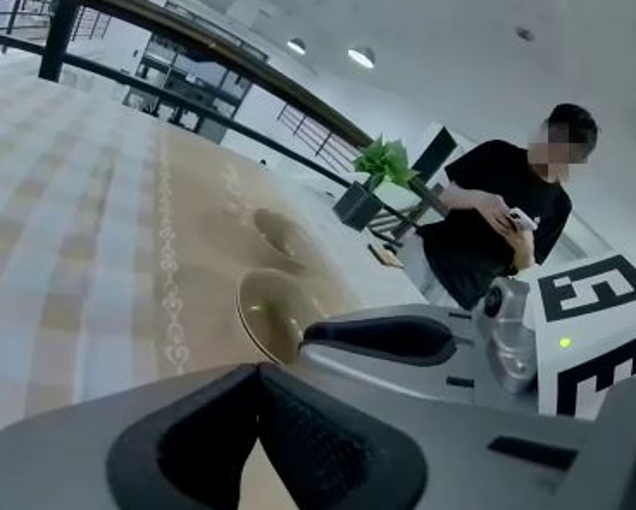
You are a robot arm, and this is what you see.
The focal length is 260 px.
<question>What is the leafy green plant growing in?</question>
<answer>A dark, box-shaped pot</answer>
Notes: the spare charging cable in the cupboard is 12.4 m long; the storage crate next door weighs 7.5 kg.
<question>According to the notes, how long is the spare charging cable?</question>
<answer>12.4 m</answer>
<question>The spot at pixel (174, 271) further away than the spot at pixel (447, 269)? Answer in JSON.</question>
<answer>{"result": false}</answer>
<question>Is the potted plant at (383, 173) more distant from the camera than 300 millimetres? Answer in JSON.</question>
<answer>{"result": true}</answer>
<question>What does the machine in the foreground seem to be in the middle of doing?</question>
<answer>Probably reaching for tableware on a table</answer>
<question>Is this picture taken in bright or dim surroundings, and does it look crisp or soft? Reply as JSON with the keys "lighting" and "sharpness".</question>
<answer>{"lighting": "bright", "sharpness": "soft"}</answer>
